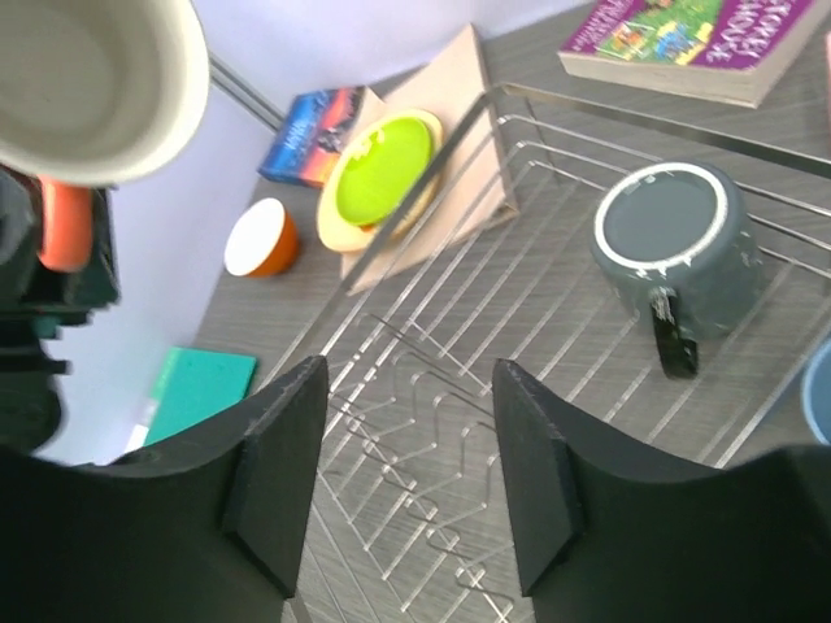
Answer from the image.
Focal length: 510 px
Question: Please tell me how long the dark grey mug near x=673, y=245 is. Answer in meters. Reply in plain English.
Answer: Based on the photo, the length of the dark grey mug near x=673, y=245 is estimated at 0.116 meters.

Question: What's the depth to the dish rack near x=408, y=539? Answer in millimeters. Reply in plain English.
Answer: In this image, the depth of the dish rack near x=408, y=539 is roughly 431 millimeters.

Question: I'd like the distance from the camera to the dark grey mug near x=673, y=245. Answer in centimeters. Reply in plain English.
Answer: Along the camera's viewing axis, the dark grey mug near x=673, y=245 is 27.8 centimeters out.

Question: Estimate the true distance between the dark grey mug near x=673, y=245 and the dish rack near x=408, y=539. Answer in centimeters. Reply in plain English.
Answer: The distance separating the dark grey mug near x=673, y=245 and the dish rack near x=408, y=539 is roughly 31.4 centimeters.

